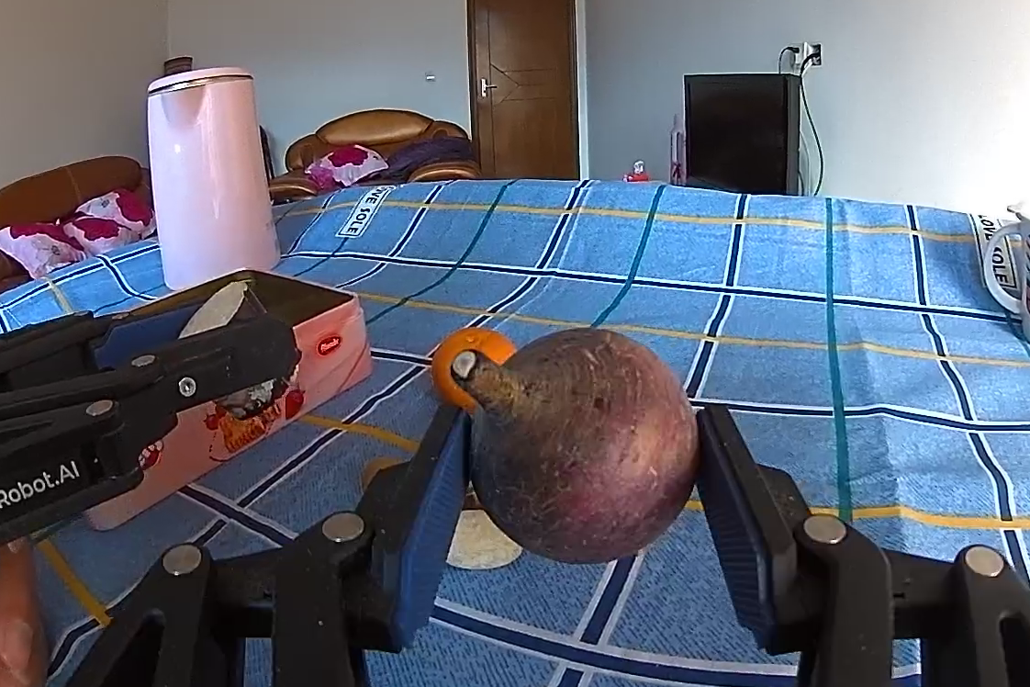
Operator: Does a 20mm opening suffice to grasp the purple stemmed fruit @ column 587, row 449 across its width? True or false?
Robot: False.
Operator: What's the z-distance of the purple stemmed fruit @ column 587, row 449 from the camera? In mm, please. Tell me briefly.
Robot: Measured from the camera, the purple stemmed fruit @ column 587, row 449 is 94mm away.
